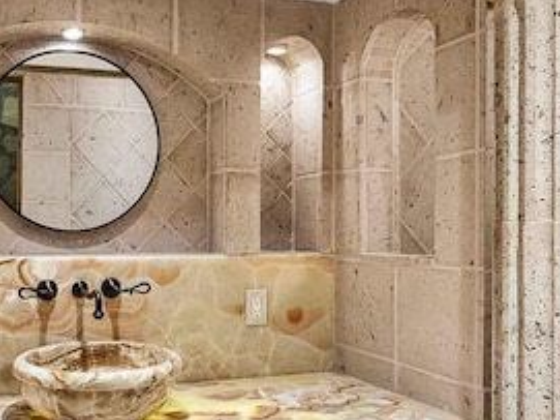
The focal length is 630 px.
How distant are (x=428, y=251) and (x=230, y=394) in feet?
2.64

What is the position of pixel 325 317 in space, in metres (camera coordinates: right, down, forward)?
(0.15, 0.39, 2.34)

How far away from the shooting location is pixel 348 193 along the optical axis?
2319mm

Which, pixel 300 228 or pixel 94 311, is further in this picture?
pixel 300 228

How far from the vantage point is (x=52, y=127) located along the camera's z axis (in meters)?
2.07

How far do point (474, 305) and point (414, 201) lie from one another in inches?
24.5

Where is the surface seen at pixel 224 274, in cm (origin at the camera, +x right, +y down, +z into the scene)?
(-20, 22, 217)

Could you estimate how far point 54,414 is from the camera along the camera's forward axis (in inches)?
55.3

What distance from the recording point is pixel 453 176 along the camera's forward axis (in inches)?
74.2

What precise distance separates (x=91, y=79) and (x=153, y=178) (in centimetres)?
40

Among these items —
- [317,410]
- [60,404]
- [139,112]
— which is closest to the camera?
[60,404]

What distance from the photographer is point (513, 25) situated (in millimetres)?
1602

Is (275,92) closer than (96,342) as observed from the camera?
No

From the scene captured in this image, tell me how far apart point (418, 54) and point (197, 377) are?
1346 mm

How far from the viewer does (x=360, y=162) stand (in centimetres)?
230

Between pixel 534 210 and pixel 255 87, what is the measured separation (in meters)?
1.05

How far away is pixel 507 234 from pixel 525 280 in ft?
0.35

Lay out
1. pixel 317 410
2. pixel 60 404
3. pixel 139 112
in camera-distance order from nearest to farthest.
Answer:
1. pixel 60 404
2. pixel 317 410
3. pixel 139 112

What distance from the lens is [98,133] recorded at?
214cm

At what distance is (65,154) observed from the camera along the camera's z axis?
6.86 feet

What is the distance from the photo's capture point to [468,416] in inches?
70.0

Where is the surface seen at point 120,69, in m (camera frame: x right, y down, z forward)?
(-0.56, -0.49, 2.18)

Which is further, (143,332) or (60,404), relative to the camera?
(143,332)
